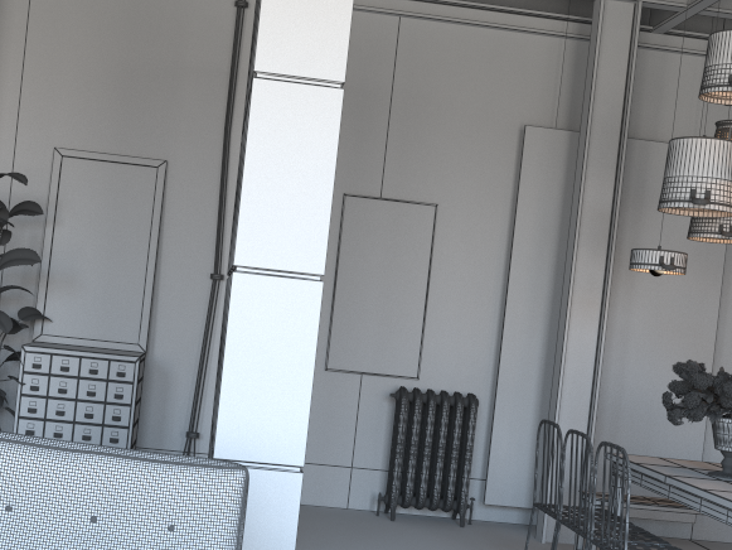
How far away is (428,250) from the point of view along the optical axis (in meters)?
8.49

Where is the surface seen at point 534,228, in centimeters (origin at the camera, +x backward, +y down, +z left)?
(-844, -34, -126)

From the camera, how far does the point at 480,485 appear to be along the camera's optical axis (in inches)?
336

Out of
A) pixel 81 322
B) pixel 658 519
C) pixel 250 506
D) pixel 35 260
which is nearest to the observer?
pixel 250 506

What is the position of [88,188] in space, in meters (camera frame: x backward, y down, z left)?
(-8.12, -0.63, 2.02)

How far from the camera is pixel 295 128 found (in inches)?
187

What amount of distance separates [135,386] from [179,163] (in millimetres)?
1756

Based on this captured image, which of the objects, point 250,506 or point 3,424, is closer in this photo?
point 250,506

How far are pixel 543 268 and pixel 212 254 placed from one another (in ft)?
8.13

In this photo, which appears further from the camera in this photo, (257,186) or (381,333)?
(381,333)

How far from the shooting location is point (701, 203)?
19.7ft

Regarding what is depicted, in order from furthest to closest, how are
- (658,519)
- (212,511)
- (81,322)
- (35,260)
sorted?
(658,519) > (81,322) > (35,260) > (212,511)

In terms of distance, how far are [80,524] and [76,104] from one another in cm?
511

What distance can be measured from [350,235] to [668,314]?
2482 millimetres

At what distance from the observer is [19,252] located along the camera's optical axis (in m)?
7.24

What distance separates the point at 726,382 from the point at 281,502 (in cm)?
272

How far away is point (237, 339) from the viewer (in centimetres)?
469

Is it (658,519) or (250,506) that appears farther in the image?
(658,519)

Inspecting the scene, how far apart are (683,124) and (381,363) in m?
2.98

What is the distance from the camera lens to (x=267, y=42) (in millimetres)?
4742

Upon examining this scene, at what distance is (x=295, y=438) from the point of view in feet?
15.5

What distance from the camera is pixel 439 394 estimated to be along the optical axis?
8489 mm

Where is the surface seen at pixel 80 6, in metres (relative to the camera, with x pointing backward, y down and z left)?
(-8.19, -1.95, 2.09)
